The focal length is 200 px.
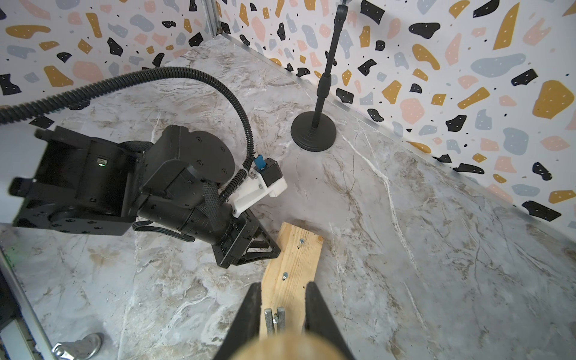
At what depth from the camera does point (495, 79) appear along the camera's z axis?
367mm

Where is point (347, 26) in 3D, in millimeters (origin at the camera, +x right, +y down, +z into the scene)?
(148, -330, 470)

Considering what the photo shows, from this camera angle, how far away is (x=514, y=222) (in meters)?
0.432

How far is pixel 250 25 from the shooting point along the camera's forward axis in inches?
25.32

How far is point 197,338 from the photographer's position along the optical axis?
31.6 centimetres

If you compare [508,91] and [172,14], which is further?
[172,14]

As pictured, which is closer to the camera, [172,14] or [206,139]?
[206,139]

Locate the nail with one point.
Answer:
(275, 318)

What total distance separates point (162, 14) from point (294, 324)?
823 mm

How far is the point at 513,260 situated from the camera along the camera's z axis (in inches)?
15.53

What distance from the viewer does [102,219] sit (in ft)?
0.573

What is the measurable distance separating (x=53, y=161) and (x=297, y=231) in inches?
12.03

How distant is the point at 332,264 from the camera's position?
1.230 ft

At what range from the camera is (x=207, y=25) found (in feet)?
2.360

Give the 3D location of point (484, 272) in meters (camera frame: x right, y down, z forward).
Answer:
(0.380, 0.165, 0.381)

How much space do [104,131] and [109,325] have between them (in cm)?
40.3

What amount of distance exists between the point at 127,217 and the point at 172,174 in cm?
6.2

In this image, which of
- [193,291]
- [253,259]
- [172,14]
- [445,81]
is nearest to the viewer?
[253,259]
